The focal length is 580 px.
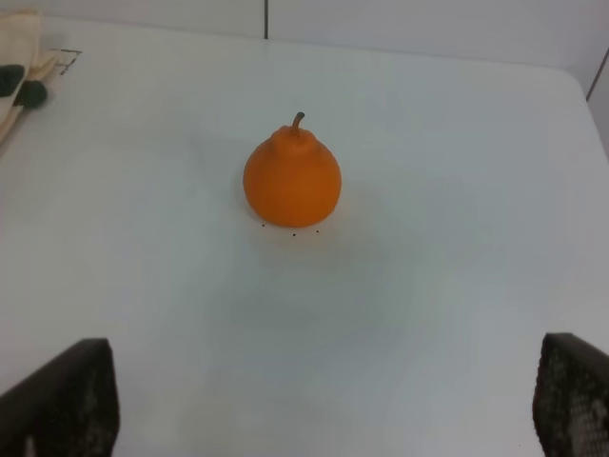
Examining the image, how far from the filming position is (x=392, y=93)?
0.64 metres

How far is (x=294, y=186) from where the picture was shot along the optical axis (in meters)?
0.46

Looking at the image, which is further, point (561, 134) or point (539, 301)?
point (561, 134)

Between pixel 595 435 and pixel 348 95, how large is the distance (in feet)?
1.85

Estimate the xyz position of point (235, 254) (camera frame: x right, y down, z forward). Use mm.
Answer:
(-58, 21, 476)

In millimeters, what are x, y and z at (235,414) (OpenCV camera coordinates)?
(-46, 121, 381)

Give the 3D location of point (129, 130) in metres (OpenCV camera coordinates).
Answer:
(-0.176, -0.098, 0.580)

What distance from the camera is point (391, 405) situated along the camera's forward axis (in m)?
0.39

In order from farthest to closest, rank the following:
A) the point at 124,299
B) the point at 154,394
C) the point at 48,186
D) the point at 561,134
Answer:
1. the point at 561,134
2. the point at 48,186
3. the point at 124,299
4. the point at 154,394

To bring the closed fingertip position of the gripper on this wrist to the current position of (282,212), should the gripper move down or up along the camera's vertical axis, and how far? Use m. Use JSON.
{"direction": "up", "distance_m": 0.043}

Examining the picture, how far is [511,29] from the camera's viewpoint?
2.231ft

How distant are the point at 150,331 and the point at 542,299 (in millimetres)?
301

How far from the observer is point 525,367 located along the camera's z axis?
0.42 m

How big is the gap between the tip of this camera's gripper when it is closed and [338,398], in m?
0.29

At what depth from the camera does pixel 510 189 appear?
0.55 meters

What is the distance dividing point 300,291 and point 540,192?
254mm

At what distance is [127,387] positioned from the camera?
1.285ft

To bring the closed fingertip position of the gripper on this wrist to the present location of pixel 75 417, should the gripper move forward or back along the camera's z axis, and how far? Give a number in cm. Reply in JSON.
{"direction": "back", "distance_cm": 2.6}

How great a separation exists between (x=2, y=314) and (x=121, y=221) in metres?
0.12

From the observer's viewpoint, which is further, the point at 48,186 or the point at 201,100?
the point at 201,100

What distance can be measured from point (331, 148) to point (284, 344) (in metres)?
0.23

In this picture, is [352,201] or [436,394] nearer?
[436,394]

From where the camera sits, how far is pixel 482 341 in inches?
16.91

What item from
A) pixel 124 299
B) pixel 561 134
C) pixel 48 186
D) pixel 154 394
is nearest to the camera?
pixel 154 394

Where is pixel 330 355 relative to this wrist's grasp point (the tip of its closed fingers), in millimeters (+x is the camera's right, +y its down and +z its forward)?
(15, 60, 295)

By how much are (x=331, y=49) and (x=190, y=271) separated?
14.49 inches

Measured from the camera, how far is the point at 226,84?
642mm
